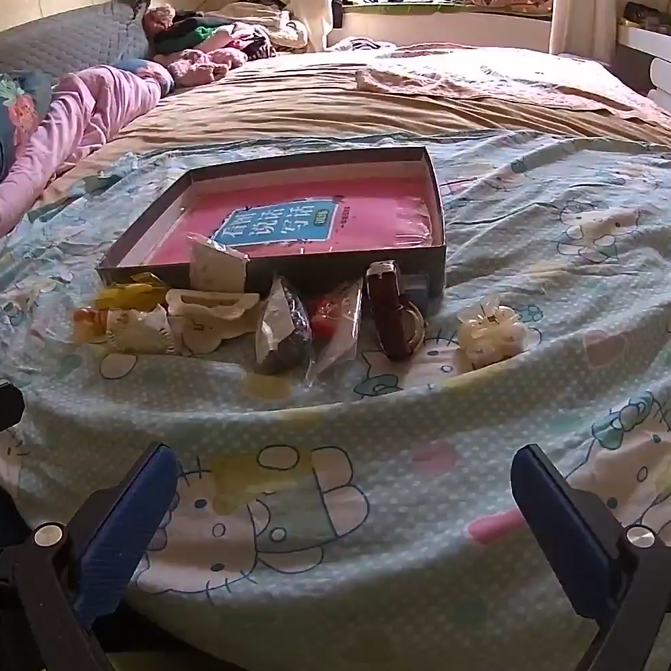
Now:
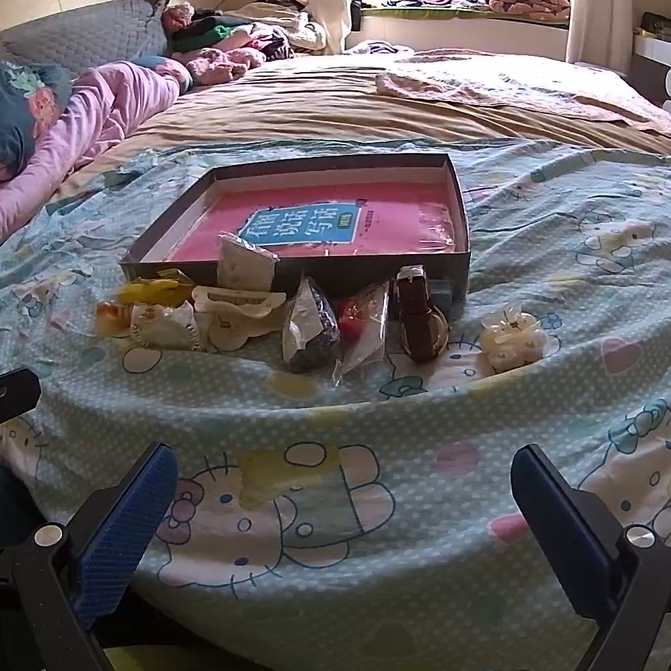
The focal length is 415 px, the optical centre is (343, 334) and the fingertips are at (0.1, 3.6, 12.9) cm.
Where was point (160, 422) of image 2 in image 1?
[134, 427]
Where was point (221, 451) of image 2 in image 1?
[194, 455]
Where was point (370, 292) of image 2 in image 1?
[344, 290]
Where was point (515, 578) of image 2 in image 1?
[497, 581]
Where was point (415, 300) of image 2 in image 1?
[385, 296]
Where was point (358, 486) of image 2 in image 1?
[332, 488]
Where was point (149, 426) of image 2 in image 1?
[124, 431]
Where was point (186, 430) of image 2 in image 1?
[159, 435]
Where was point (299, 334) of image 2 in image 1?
[271, 335]
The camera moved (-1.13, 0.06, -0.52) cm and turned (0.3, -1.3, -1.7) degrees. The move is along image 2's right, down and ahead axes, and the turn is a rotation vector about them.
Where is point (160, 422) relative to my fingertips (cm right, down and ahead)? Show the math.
Same point in image 1: (134, 427)
Lens distortion: too large to triangulate
Depth ≈ 23.4 cm
Right of the camera ≈ -11.3 cm
Down from the camera ≈ 5.4 cm
From the fingertips = (right, down, depth) - fingertips = (-11.3, 5.4, 23.4) - (0.1, 3.6, 12.9) = (-11.4, 1.8, 10.5) cm
Would the fingertips close on that exact spot? no
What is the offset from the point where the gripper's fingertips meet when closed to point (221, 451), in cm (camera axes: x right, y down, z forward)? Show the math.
Same point in image 1: (194, 455)
Lens distortion: too large to triangulate
Depth ≈ 22.3 cm
Right of the camera ≈ -7.0 cm
Down from the camera ≈ 6.7 cm
From the fingertips = (right, down, depth) - fingertips = (-7.0, 6.7, 22.3) - (0.1, 3.6, 12.9) = (-7.1, 3.1, 9.4) cm
Would the fingertips close on that exact spot? no
